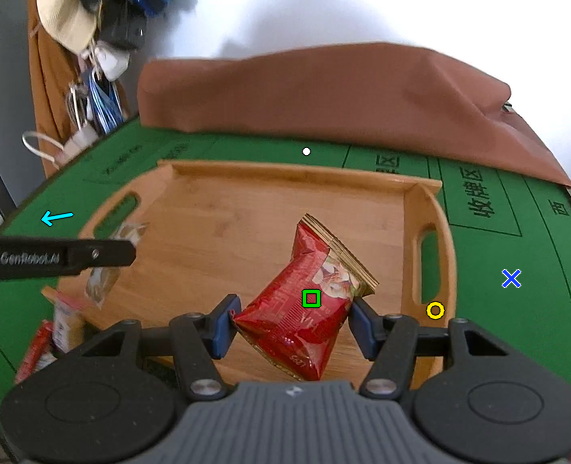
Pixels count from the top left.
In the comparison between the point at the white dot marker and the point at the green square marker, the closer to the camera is the point at the green square marker.
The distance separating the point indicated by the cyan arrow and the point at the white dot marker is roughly 468mm.
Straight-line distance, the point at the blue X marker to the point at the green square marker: 235mm.
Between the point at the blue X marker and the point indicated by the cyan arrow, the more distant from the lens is the point indicated by the cyan arrow.
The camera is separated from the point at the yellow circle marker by 182mm.
